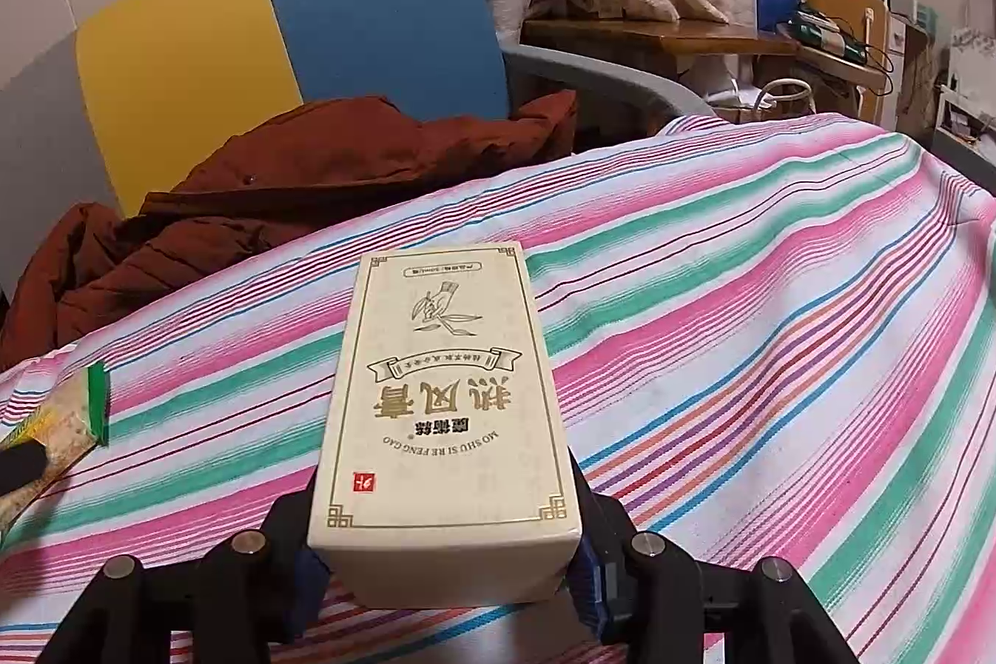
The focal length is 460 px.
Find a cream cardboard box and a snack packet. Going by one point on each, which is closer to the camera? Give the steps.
Cream cardboard box: pixel (446, 493), depth ~ 8.2 cm
Snack packet: pixel (68, 423), depth ~ 15.6 cm
Compare the depths: 8.2 < 15.6
Closer to the camera: cream cardboard box
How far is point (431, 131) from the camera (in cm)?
39.1
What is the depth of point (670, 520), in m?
0.11
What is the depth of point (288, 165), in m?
0.34
